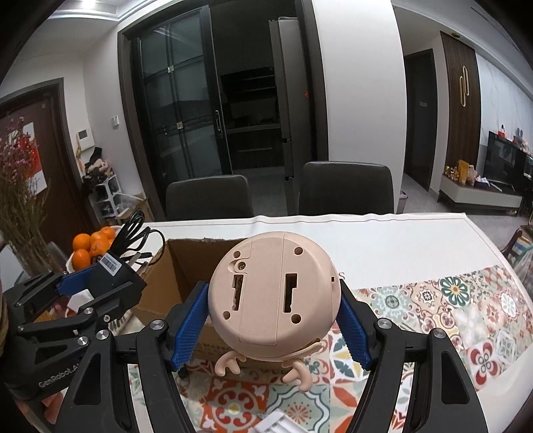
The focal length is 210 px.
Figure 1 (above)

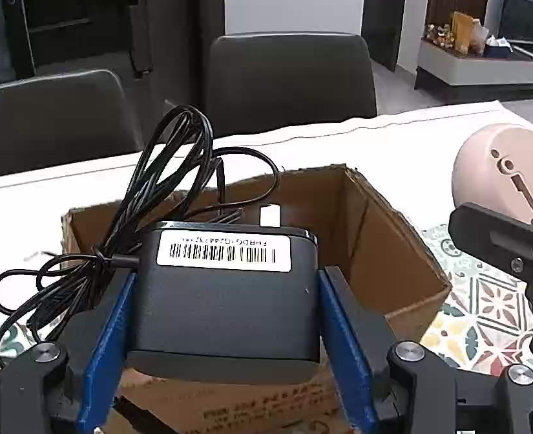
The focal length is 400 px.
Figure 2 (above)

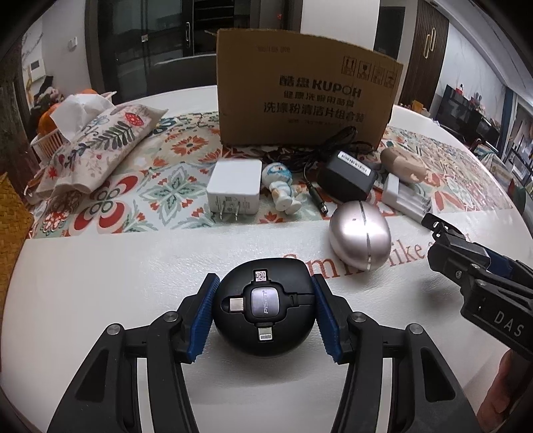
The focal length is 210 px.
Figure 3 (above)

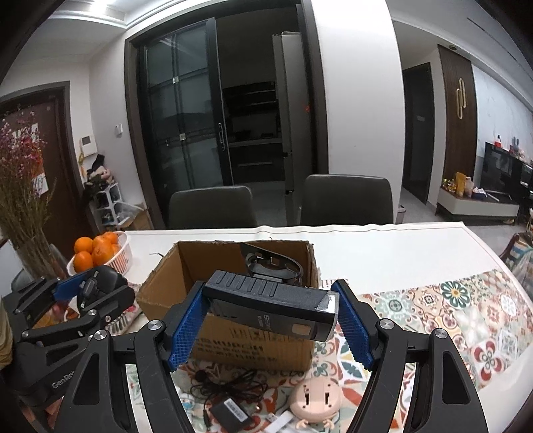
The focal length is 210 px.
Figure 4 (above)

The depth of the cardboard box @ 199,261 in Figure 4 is thirty-four centimetres.
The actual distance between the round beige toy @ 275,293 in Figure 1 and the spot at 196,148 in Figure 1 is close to one hundred sixty-three centimetres.
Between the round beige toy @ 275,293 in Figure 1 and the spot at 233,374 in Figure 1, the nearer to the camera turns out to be the round beige toy @ 275,293 in Figure 1.
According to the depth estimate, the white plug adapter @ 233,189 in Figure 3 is sixteen centimetres from the camera.
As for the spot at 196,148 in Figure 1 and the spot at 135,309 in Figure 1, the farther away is the spot at 196,148 in Figure 1.
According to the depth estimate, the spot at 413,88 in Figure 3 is one hundred seventy-one centimetres from the camera.
